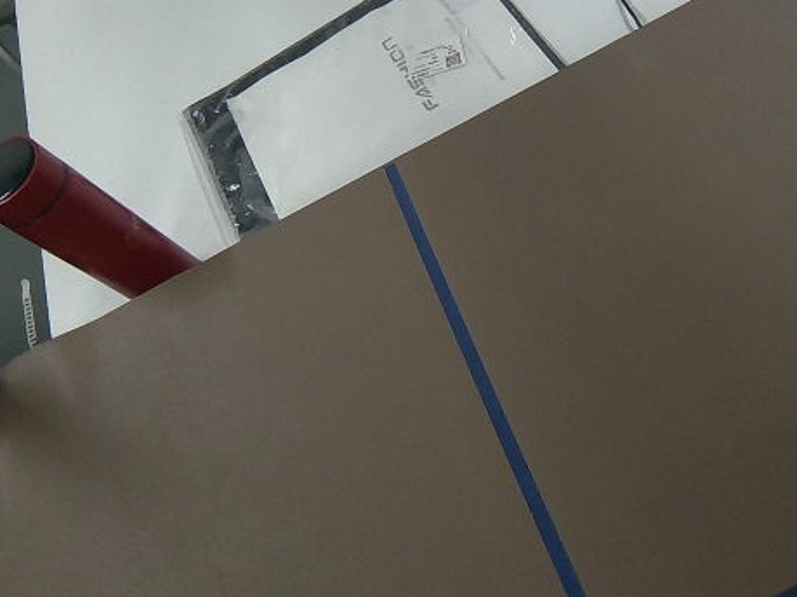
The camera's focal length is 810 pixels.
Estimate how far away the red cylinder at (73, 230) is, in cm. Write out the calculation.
Real size ~ 5.7 cm
Edges: (57, 254), (101, 191)
Apparent size = sqrt((101 - 57)**2 + (254 - 191)**2) = 77 px
Depth = focal length * real size / apparent size = 810 * 5.7 / 77 = 60.0 cm
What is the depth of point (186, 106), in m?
0.899
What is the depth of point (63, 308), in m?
0.801
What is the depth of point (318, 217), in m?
0.643
